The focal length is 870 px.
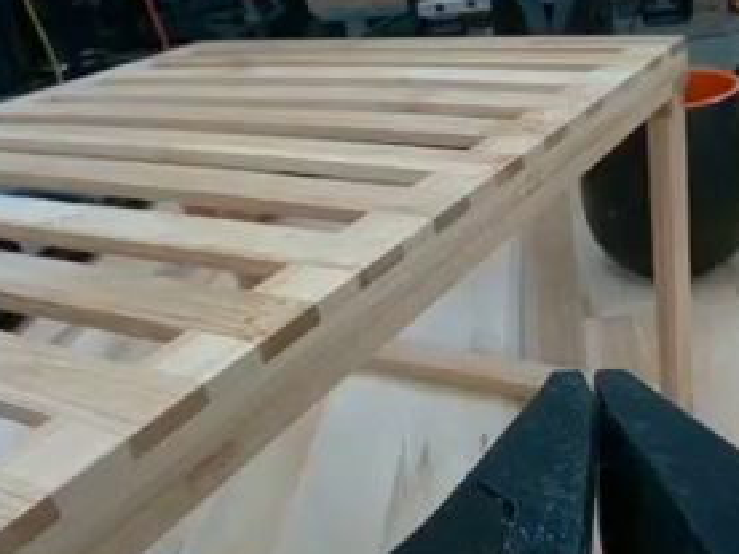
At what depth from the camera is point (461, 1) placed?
566 millimetres

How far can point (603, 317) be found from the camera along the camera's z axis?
481mm

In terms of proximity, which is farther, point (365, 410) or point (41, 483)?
point (365, 410)

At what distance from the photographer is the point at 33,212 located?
21.7 centimetres

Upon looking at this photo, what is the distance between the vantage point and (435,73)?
0.988ft

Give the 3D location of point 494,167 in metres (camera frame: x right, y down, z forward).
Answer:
(0.030, -0.026, 0.202)

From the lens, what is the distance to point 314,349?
0.149m

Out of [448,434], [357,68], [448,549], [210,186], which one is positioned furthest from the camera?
[448,434]

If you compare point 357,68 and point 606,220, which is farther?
point 606,220

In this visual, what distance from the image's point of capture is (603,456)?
0.287 feet

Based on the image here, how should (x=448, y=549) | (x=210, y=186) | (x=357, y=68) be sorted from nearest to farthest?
1. (x=448, y=549)
2. (x=210, y=186)
3. (x=357, y=68)

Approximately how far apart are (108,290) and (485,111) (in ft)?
0.409

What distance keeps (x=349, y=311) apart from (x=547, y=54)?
18.6 cm

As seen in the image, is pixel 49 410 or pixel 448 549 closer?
pixel 448 549

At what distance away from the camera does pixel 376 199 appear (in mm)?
192

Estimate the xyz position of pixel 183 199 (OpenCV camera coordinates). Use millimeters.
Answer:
(-43, -19, 216)

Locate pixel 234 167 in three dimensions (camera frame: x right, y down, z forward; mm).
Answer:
(-34, -29, 236)

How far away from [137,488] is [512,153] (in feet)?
0.406

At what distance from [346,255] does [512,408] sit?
10.43 inches

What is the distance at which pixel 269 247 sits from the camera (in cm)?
17.7

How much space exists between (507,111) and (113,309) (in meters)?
0.131

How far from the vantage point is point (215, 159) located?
24.1cm

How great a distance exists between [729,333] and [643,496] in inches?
15.57
